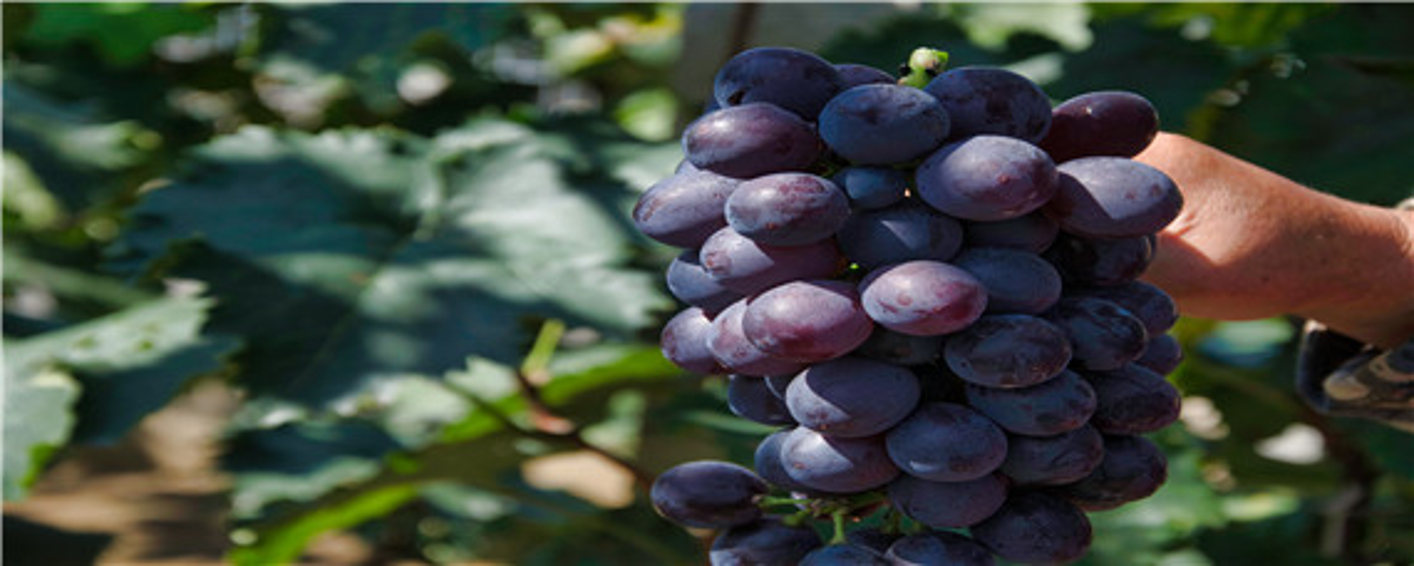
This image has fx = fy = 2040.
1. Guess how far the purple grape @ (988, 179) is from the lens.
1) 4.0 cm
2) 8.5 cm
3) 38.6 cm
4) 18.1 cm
3
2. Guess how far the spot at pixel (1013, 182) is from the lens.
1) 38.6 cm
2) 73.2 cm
1
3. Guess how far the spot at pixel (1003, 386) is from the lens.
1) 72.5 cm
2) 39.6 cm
2
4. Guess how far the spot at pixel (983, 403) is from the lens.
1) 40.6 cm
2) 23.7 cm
1
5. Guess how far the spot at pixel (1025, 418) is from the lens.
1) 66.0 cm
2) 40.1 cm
2
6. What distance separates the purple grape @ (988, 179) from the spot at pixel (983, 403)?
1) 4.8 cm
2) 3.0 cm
1
